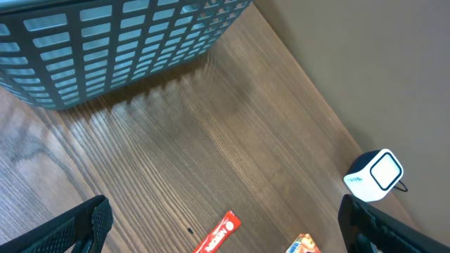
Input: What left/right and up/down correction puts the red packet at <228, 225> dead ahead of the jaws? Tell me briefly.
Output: Move 0.7 cm right and 27.3 cm down.
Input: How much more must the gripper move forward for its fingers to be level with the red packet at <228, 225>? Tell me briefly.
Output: It's 22.4 cm.
